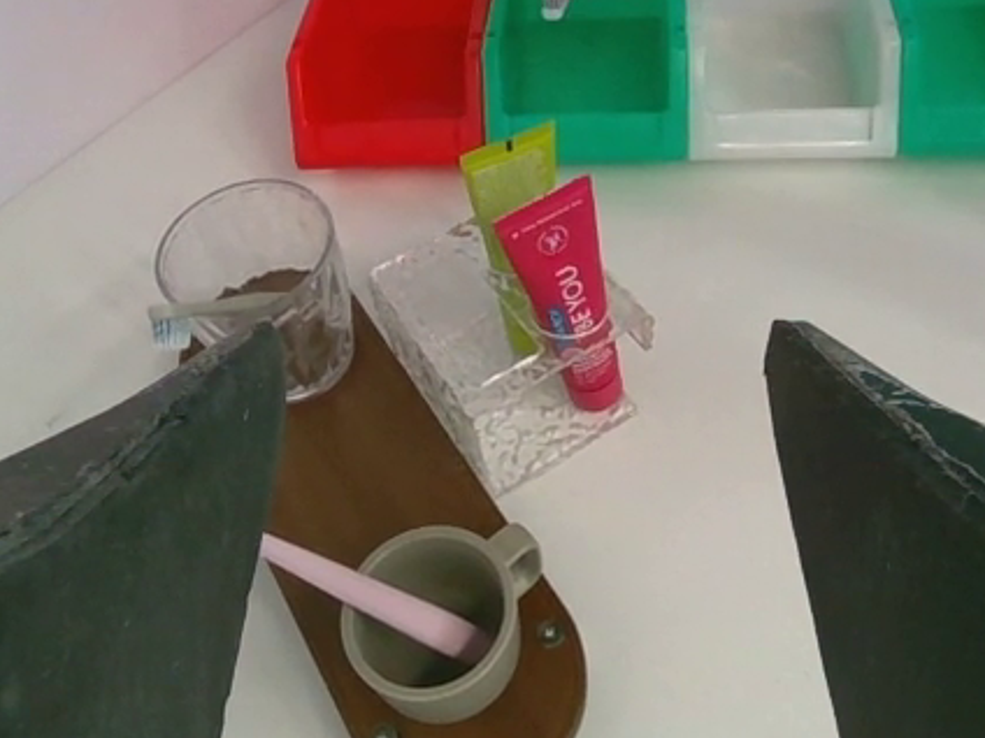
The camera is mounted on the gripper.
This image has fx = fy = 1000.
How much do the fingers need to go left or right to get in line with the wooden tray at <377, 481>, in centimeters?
7.4 to the left

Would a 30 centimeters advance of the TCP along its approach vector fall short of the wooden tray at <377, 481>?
No

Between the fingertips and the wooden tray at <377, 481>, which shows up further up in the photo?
The fingertips

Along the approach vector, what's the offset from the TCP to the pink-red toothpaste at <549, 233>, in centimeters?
18.5

